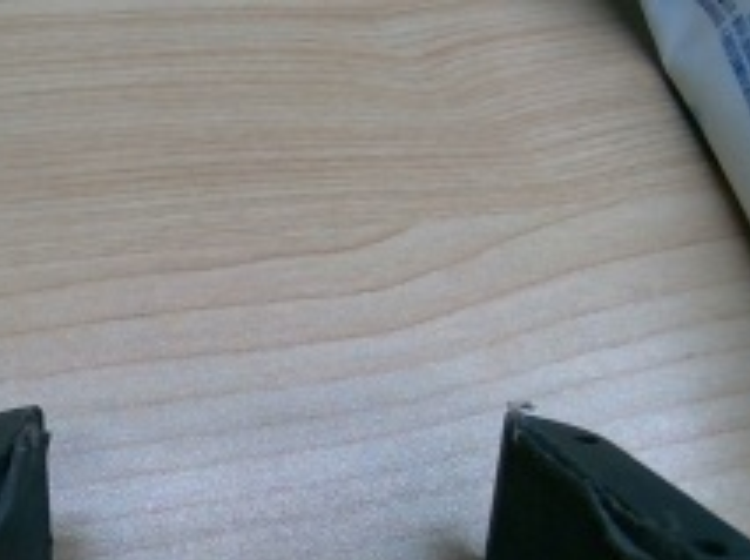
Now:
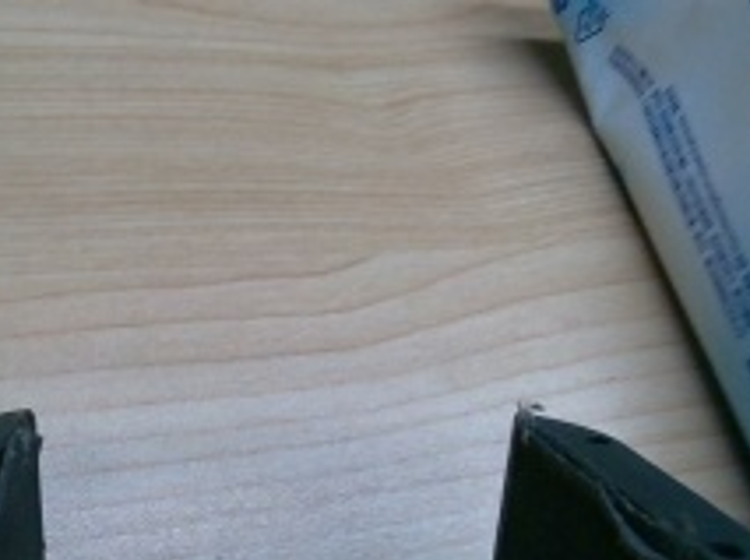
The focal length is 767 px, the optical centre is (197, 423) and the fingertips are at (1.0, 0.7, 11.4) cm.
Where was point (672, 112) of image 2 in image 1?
out of view
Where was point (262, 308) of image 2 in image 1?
[286, 290]
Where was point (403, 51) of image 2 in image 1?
out of view
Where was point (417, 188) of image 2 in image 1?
[460, 146]
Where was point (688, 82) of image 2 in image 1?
out of view
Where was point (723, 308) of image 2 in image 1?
out of view
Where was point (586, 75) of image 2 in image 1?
[653, 7]
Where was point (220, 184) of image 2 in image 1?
[238, 155]
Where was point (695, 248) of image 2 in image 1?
out of view
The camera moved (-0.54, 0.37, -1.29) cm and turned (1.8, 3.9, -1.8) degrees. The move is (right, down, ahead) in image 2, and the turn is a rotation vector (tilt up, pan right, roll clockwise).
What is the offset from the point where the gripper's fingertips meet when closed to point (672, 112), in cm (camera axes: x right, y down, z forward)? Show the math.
Match in image 1: out of view, so can't triangulate
Estimated depth: about 15.8 cm
Right of the camera = (x - centre x) * depth / focal length = (672 - 197) * 15.8 / 767 = 9.8 cm
Down from the camera = (y - centre y) * depth / focal length = (112 - 423) * 15.8 / 767 = -6.4 cm
Offset = (right, down, depth) - fingertips = (9.8, -6.4, 15.8) - (1.0, 0.7, 11.4) = (8.8, -7.1, 4.4) cm
Between the fingers? no
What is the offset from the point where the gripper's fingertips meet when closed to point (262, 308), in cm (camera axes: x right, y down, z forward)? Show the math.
Match in image 1: (286, 290)
Lens distortion: small
Without the rotation = (286, 290) rotated by (-1.8, -3.9, 1.8) degrees = (237, 317)
Parallax in x = 237 - 262 = -25 px
Pixels from centre = 237 - 197 = 40 px
Depth = (focal length * move right - pixels from centre * move ahead) / parallax = (767 * (-0.54) - 40 * (-1.29)) / (-25) = (-414.18 - (-51.6)) / (-25) = -362.58 / (-25) = 14.5 cm
Right of the camera = (x - centre x) * depth / focal length = (262 - 197) * 14.5 / 767 = 1.2 cm
Down from the camera = (y - centre y) * depth / focal length = (308 - 423) * 14.5 / 767 = -2.2 cm
Offset = (right, down, depth) - fingertips = (1.2, -2.2, 14.5) - (1.0, 0.7, 11.4) = (0.2, -2.9, 3.1) cm
Between the fingers? no
